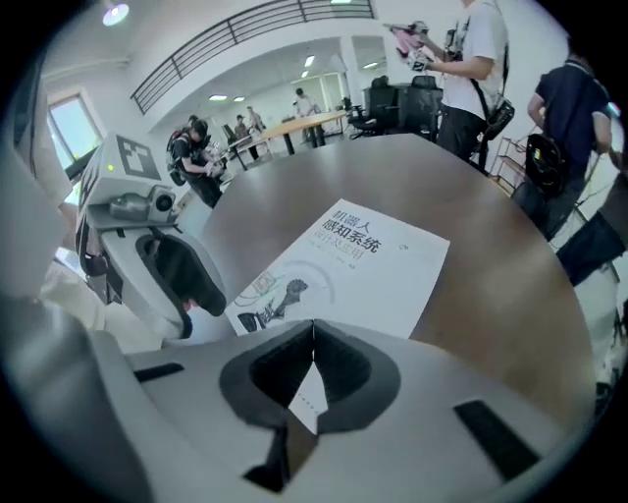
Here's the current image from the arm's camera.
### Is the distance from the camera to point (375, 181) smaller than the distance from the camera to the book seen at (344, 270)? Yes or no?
No.

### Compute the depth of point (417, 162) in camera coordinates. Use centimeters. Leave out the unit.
31.2

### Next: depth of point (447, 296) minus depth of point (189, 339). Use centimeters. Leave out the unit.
-4.3

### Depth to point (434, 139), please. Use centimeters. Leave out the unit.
126.4

